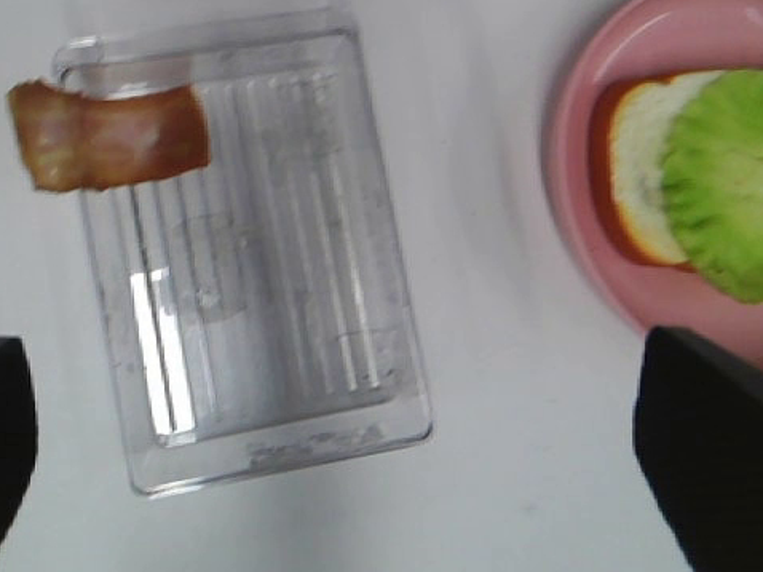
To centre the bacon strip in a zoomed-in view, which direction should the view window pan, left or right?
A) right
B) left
B)
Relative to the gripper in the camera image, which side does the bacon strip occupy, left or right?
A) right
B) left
B)
